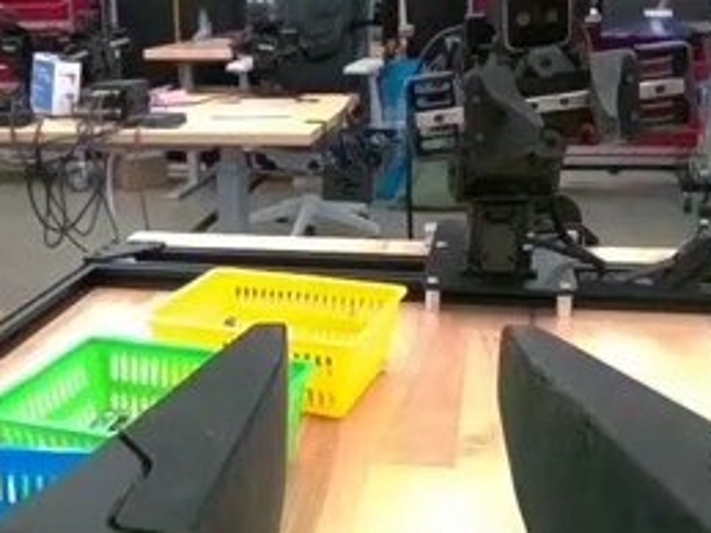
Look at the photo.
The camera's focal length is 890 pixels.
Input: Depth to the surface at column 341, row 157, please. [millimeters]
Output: 2515 mm.
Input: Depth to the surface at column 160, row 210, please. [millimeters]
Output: 3498 mm.
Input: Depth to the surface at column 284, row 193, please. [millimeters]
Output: 3581 mm.
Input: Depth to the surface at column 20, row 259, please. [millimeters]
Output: 3509 mm.
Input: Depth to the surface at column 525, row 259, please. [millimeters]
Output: 754 mm.
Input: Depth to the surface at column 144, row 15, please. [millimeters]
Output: 4674 mm.
